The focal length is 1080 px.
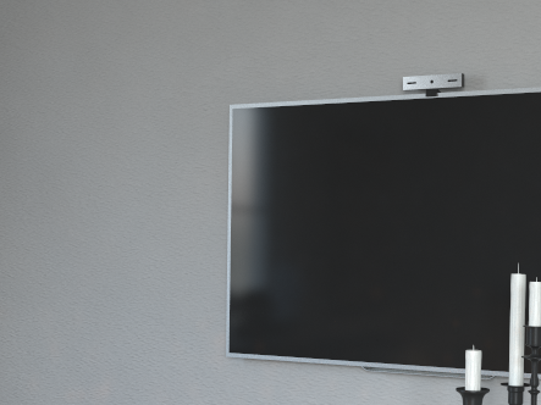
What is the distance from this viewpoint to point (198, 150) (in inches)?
108

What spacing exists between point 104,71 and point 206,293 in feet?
2.16

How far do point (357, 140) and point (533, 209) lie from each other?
44 cm

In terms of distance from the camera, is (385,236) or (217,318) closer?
(385,236)

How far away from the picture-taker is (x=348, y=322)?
2443mm

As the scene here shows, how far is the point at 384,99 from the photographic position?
2425mm

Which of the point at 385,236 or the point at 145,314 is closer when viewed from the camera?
the point at 385,236

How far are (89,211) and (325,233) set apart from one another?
0.73 metres

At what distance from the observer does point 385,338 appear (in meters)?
2.39

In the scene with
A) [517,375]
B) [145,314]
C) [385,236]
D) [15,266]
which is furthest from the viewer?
[15,266]

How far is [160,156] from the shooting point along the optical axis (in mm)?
2795

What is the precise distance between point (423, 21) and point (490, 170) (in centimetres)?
38

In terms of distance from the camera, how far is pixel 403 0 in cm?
245

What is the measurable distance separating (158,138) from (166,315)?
0.45 m

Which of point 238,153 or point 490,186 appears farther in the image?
point 238,153

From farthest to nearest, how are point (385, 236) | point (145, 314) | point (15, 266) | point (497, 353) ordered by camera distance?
1. point (15, 266)
2. point (145, 314)
3. point (385, 236)
4. point (497, 353)

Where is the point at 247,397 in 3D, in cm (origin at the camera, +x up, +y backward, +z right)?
(-47, -262, -6)

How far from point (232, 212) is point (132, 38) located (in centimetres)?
56

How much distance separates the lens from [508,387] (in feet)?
6.61

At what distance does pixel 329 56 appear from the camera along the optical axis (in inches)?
100

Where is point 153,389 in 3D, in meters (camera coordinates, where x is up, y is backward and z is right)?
(-0.48, -2.77, -0.30)

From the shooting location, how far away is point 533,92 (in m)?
2.24

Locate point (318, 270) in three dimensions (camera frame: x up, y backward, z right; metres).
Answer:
(-0.16, -2.49, 0.11)
